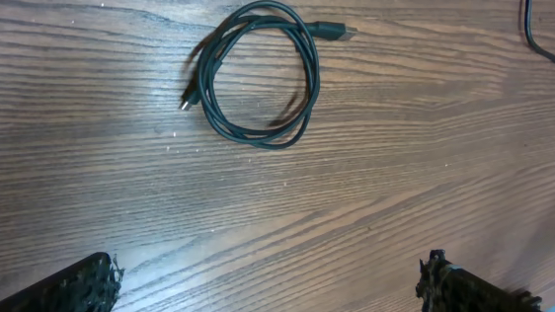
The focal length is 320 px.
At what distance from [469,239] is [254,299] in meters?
0.286

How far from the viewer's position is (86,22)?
185 millimetres

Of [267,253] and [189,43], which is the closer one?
[189,43]

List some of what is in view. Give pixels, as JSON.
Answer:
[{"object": "coiled cable", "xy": [311, 74]}]

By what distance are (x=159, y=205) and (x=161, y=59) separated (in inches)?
3.94

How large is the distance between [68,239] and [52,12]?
139mm

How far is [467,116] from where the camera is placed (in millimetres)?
348

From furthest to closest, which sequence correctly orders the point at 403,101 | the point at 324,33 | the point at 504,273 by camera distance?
the point at 504,273
the point at 403,101
the point at 324,33

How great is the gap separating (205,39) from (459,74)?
0.261 meters

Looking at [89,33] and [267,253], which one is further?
[267,253]

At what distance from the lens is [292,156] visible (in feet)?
0.869

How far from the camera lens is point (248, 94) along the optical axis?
0.237 m

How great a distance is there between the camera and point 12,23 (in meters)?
0.171

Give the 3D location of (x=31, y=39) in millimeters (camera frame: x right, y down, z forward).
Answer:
(-138, -65, 176)

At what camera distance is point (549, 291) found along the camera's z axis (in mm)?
525

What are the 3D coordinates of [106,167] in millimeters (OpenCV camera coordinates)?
(-112, 7, 206)

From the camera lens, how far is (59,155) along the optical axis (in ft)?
0.634

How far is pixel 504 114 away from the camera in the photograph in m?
0.375
